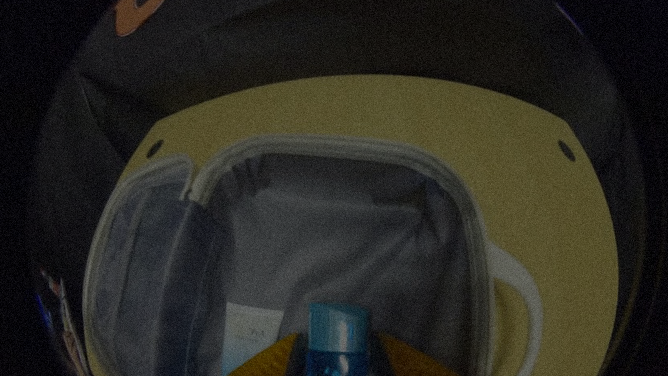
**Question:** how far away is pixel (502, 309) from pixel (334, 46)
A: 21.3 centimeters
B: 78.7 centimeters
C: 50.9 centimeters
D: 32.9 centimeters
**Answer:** C

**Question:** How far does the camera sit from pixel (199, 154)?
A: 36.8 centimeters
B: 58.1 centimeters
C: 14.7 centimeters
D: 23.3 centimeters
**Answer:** A

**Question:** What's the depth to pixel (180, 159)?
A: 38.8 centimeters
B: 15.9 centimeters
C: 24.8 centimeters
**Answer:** C

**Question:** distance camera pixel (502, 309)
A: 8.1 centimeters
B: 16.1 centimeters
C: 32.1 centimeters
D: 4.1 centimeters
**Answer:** B

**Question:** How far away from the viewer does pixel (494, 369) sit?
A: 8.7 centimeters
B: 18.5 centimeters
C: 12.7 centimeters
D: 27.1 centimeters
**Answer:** C

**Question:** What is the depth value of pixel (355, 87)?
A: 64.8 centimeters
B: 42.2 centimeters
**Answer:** B

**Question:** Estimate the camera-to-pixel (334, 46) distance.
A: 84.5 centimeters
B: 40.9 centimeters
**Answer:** B

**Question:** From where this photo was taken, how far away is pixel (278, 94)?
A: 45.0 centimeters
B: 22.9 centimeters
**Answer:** A

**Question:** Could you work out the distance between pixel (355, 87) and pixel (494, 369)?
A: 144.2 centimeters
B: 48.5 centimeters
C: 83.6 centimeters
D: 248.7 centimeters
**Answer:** B

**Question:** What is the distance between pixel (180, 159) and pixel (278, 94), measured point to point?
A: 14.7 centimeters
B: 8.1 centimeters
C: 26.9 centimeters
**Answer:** C

